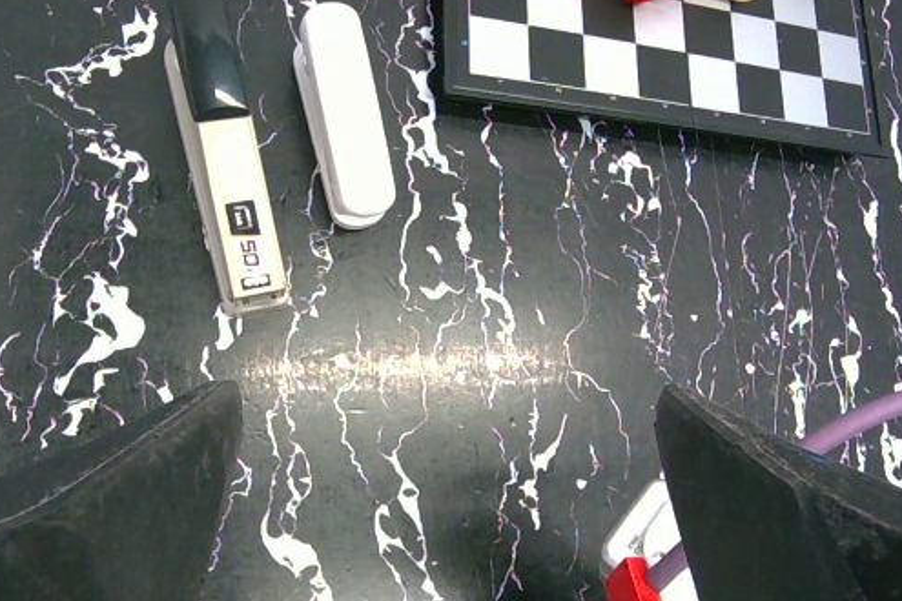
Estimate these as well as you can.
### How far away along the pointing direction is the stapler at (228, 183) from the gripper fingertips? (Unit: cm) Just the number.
17.0

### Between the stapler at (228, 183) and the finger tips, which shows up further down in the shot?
the finger tips

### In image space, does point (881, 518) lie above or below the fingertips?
below

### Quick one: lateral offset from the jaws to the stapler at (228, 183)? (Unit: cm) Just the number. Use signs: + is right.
-10.2

